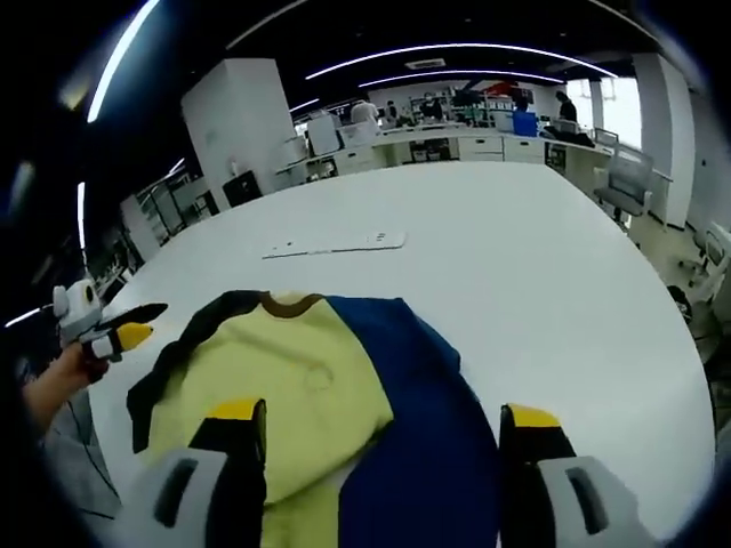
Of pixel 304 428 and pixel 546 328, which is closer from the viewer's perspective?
pixel 304 428

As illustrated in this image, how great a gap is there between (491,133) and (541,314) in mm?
2371

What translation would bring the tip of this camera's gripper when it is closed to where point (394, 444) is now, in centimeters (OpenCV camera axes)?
(0.0, 5.0, 1.7)

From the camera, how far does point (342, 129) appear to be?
6.205ft

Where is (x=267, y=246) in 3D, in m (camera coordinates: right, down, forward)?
(-0.254, -0.110, 0.508)

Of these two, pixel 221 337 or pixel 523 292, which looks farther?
pixel 221 337

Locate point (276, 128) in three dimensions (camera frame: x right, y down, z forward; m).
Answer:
(-1.290, -2.109, 2.345)

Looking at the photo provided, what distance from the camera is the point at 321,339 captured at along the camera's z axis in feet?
0.804

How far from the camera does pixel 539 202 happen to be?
409 mm

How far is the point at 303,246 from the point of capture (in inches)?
17.81

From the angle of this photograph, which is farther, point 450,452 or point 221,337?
point 221,337

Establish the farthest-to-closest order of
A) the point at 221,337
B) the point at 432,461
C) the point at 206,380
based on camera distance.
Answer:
the point at 221,337 > the point at 206,380 > the point at 432,461

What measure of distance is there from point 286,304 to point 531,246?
0.361 meters

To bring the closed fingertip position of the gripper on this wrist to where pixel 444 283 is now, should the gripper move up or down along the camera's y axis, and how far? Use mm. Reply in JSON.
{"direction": "up", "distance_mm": 67}

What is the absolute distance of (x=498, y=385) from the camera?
0.567 feet

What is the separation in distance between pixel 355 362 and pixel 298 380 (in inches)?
2.38

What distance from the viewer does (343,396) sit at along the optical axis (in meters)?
0.192

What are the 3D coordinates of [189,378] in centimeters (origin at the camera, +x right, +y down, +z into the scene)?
(-25.7, 11.5, 23.8)

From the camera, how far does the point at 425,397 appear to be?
0.558 ft

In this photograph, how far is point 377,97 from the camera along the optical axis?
187.62 inches

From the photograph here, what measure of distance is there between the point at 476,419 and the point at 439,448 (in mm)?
32

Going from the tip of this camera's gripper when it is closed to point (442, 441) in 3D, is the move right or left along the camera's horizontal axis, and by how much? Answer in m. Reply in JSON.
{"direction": "right", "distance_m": 0.033}

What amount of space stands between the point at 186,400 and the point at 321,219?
18.47 inches

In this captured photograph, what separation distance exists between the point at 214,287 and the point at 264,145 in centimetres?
267.2

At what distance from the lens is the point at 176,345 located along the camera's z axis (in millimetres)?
263

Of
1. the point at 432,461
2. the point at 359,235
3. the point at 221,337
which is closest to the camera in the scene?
the point at 432,461

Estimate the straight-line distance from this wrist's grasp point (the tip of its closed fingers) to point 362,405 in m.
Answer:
0.064
